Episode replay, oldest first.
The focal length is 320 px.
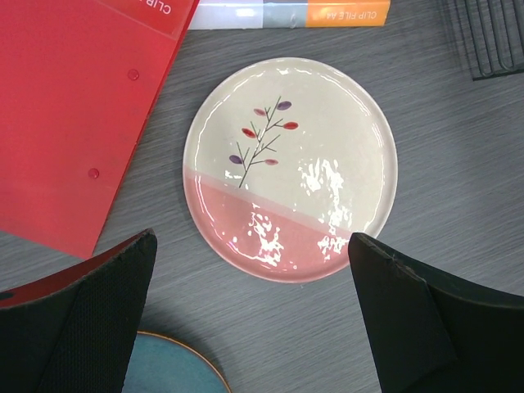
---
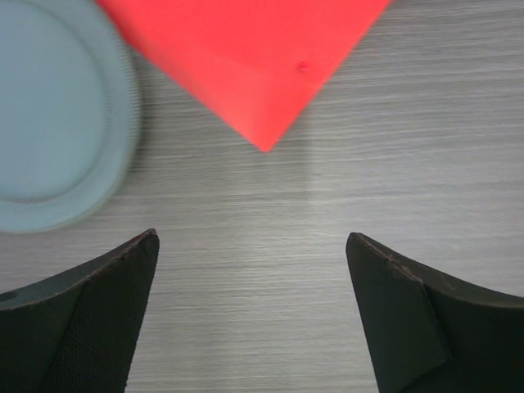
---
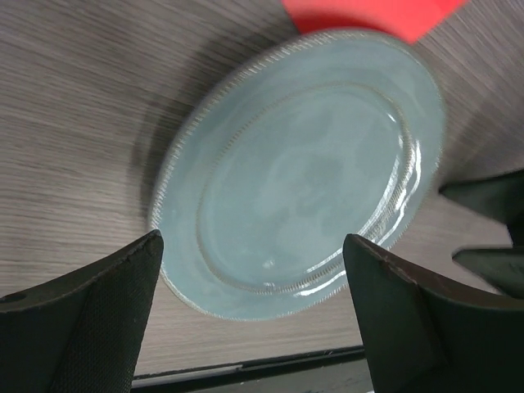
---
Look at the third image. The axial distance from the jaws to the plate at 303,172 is 7.4 centimetres.
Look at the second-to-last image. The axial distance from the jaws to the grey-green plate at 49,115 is 15.0 centimetres.
